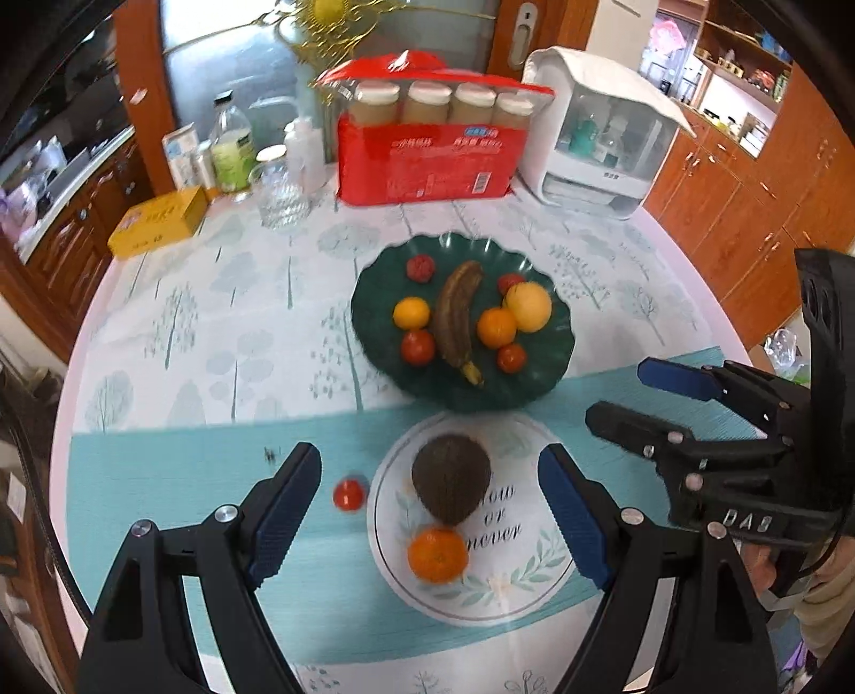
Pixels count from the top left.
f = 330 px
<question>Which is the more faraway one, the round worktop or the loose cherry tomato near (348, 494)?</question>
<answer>the round worktop</answer>
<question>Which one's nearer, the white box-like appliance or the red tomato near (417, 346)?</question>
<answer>the red tomato</answer>
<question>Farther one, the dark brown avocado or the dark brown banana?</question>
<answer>the dark brown banana</answer>
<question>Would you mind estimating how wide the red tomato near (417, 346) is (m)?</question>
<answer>0.032 m</answer>
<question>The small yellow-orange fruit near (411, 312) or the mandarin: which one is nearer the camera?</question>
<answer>the mandarin</answer>
